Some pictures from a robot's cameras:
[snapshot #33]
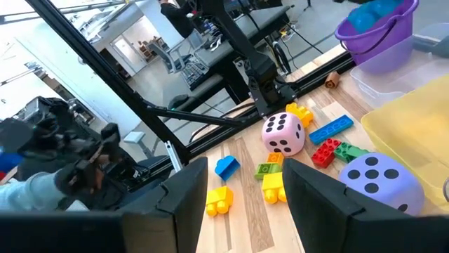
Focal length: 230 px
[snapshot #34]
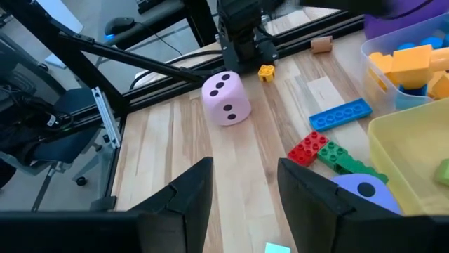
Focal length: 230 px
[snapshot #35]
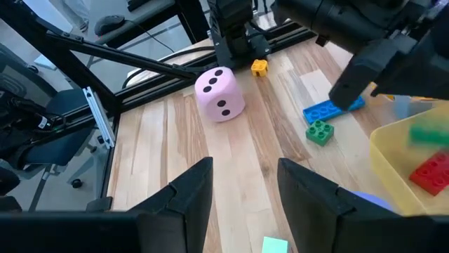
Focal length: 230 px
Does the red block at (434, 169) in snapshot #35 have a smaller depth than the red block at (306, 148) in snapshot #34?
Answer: Yes
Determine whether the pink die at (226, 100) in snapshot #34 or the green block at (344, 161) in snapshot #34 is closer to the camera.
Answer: The green block
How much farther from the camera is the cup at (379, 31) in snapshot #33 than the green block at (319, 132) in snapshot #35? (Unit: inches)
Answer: 4.6 in
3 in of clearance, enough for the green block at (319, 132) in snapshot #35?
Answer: Yes
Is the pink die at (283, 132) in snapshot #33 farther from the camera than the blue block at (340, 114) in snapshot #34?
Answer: Yes
